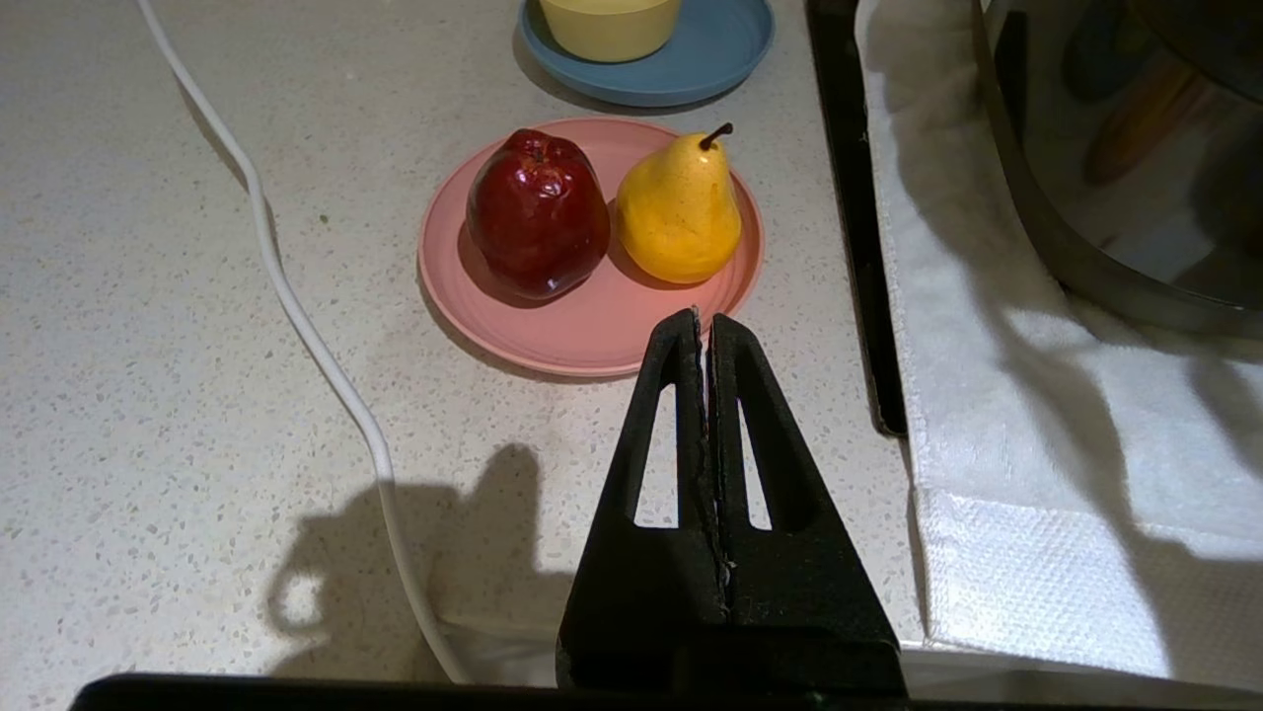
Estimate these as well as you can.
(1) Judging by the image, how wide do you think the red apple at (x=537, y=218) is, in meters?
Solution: 0.072
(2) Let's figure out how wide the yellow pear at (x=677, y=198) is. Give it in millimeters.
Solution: 62
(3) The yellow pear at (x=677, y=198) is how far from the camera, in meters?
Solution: 0.312
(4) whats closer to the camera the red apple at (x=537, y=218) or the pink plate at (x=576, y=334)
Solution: red apple
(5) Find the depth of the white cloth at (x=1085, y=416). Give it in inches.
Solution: 12.4
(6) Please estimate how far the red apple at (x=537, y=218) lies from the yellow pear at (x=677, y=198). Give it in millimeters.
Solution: 70
